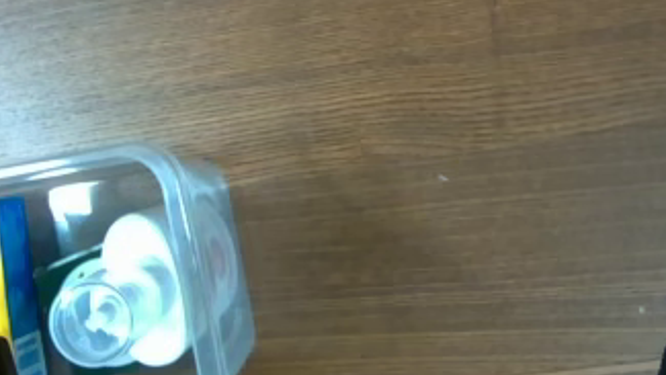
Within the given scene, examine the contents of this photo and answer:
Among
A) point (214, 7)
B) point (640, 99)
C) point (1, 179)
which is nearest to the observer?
point (640, 99)

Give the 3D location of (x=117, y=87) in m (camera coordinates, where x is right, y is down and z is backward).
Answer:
(-0.119, -0.056, -0.368)

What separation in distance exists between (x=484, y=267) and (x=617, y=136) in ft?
0.314

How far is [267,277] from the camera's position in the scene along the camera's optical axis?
1.196 ft

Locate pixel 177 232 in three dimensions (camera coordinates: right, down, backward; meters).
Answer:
(-0.060, 0.017, -0.263)

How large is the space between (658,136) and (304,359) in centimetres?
21.8

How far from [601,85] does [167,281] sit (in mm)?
241

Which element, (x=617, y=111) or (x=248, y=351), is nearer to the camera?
(x=617, y=111)

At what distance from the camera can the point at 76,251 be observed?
1.238 feet

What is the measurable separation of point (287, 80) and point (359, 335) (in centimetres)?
14.0

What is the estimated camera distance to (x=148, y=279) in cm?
33.6

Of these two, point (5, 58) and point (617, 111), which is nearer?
point (617, 111)

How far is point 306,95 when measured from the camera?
0.354m

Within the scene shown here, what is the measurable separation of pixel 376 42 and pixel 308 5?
0.137ft

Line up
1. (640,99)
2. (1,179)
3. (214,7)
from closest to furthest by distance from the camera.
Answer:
(640,99), (214,7), (1,179)

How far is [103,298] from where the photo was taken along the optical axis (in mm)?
337

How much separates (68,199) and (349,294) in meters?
0.165

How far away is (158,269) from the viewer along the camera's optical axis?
338 millimetres

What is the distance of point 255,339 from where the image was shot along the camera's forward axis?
0.369 metres

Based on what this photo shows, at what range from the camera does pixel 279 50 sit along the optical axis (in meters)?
0.354

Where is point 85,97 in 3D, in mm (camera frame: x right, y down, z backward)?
(-138, -51, -371)

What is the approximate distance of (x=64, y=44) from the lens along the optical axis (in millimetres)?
371

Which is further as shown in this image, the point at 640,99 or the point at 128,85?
the point at 128,85
